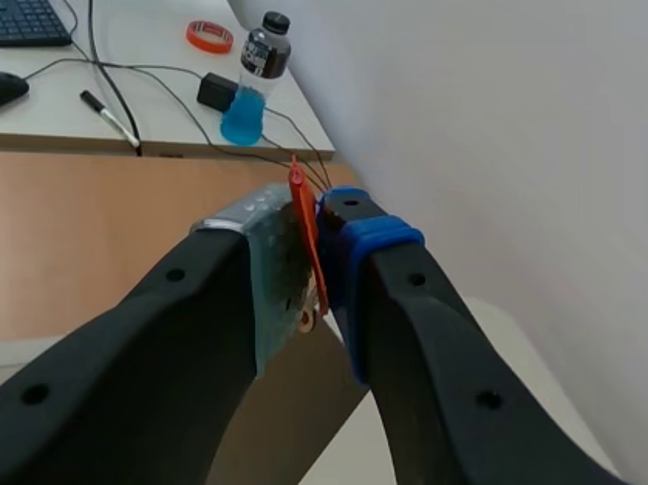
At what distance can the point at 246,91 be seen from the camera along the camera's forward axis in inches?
38.46

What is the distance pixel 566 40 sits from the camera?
0.67 meters

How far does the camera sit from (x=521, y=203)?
29.30 inches

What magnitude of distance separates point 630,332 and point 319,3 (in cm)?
83.6

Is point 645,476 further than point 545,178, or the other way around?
point 545,178

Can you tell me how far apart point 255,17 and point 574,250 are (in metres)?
1.00

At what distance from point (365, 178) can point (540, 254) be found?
15.39 inches

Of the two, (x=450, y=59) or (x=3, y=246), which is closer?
(x=3, y=246)

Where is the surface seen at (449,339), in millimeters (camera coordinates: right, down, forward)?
(16, 12, 75)

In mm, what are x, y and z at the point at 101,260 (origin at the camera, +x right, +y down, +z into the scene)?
(-271, 21, 768)

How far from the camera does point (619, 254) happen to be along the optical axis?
63.0 centimetres

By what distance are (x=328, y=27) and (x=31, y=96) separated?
1.720 ft

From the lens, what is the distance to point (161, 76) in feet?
3.50

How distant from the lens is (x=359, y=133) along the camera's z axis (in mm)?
1053

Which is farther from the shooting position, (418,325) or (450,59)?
(450,59)

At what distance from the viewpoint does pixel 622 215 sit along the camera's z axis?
623 mm

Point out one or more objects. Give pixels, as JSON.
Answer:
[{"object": "orange handle", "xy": [305, 230]}]

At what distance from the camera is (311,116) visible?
44.93 inches
